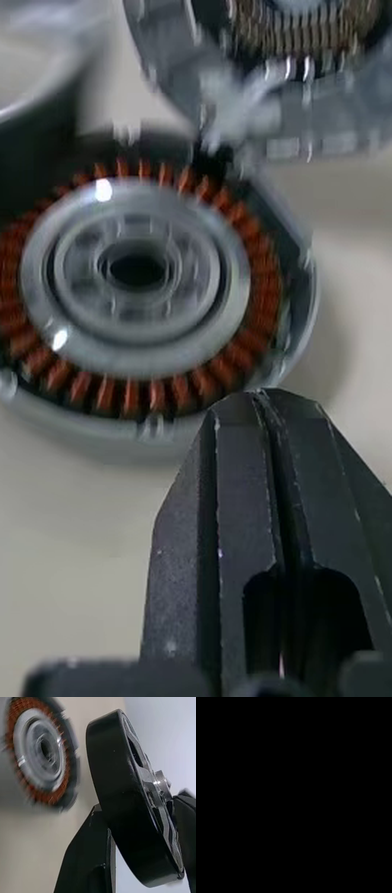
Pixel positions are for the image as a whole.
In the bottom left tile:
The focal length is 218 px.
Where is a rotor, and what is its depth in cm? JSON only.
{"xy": [133, 806], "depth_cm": 7.0}
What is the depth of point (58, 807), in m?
0.170
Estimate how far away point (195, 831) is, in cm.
7.1
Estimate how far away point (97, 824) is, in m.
0.073
